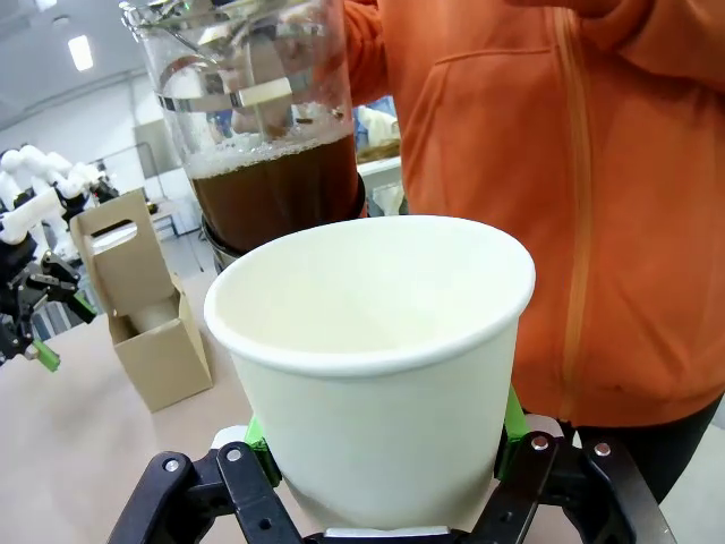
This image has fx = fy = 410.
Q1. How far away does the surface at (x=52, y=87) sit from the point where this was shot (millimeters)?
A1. 3732 millimeters

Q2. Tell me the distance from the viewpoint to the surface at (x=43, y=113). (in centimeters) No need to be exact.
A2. 423 centimeters

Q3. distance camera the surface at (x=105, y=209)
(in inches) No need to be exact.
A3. 16 inches

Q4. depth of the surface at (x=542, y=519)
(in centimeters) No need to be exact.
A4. 21 centimeters

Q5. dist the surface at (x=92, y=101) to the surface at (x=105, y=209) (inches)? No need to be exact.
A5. 240 inches

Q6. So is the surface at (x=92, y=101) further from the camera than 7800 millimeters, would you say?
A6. nope

